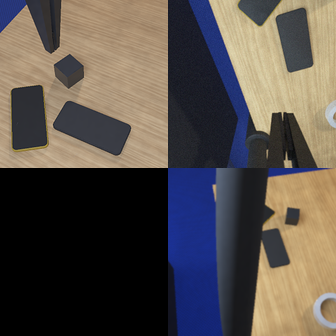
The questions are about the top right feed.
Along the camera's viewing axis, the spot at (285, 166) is 573 millimeters out.
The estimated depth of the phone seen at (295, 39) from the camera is 347 millimeters.
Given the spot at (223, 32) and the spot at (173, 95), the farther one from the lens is the spot at (173, 95).
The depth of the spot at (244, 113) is 1359 millimeters.
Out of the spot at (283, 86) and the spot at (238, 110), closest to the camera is the spot at (283, 86).
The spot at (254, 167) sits 387 millimeters from the camera.
